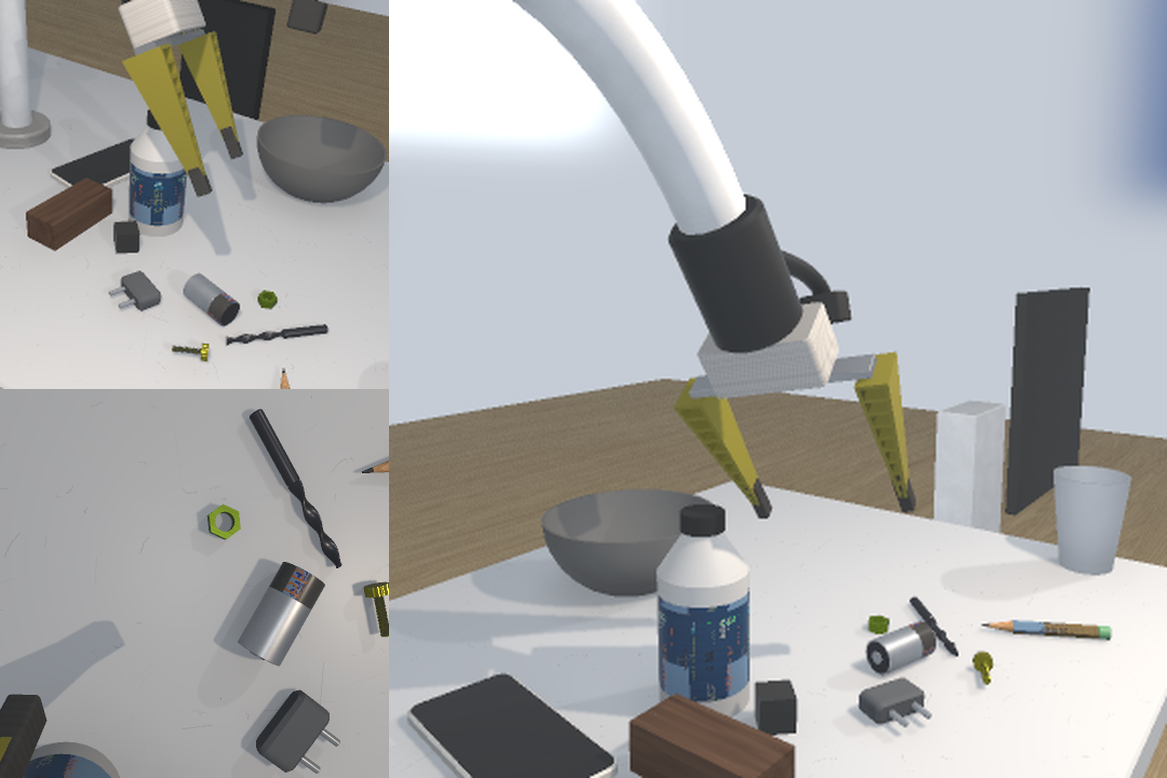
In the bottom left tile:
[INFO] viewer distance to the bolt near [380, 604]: 252 millimetres
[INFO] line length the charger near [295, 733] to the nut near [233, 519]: 120 millimetres
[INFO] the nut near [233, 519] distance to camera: 243 millimetres
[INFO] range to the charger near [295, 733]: 245 millimetres
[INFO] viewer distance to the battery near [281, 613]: 230 millimetres
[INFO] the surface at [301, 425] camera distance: 251 millimetres
